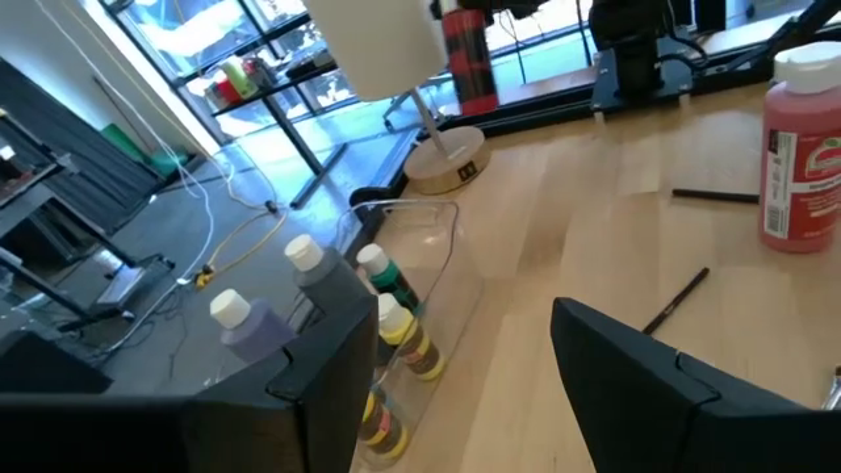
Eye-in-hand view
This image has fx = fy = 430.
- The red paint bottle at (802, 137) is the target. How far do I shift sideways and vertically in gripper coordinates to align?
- Go 24.7 centimetres right and 2.4 centimetres up.
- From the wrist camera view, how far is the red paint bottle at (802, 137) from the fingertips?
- Estimated at 31.8 centimetres.
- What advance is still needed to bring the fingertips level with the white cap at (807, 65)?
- 19.5 centimetres or so.
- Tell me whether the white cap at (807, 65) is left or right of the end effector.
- Should be right.
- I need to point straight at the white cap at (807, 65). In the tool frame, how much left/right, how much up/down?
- It's 23.4 centimetres right and 6.9 centimetres up in the gripper's frame.
